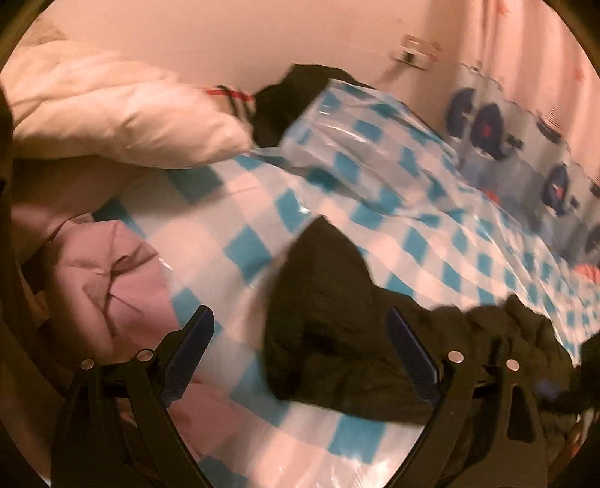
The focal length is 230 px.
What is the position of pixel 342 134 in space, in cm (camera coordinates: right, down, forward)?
(8.0, -19.6, 37.6)

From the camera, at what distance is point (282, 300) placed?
20.0cm

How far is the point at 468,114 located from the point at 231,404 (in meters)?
0.977

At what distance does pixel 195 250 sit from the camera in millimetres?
201

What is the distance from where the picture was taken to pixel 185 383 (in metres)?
0.067

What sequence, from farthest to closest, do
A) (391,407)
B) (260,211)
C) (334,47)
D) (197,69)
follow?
(334,47) > (197,69) > (260,211) > (391,407)

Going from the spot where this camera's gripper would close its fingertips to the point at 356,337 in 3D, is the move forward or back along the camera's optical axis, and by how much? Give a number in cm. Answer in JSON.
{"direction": "forward", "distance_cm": 6.0}

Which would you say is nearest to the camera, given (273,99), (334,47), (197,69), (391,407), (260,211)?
(391,407)

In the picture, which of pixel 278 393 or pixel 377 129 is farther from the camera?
pixel 377 129

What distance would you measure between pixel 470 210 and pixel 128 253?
68.6 centimetres

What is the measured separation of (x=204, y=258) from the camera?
0.677 feet

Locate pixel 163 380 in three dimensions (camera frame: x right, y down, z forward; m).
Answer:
(-0.044, 0.044, 0.056)

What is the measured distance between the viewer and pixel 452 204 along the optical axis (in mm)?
464

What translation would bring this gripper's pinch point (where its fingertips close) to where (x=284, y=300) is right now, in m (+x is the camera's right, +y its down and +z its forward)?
(-0.011, 0.014, 0.067)

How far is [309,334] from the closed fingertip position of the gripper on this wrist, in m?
0.065

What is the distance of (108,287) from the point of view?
120mm

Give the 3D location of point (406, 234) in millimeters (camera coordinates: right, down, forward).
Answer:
(204, -20, 403)

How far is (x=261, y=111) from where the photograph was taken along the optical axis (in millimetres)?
454

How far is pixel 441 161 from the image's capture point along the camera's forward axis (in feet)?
1.485

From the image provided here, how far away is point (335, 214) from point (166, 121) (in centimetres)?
31.6

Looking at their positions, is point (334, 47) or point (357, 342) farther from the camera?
point (334, 47)

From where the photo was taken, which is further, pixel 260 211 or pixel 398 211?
pixel 398 211

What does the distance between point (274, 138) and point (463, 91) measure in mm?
710

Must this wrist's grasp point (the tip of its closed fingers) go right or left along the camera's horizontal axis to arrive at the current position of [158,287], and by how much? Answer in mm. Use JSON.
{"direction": "left", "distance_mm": 113}

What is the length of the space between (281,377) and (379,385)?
0.095 m

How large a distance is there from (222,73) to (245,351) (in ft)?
1.754

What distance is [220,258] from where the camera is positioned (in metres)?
0.221
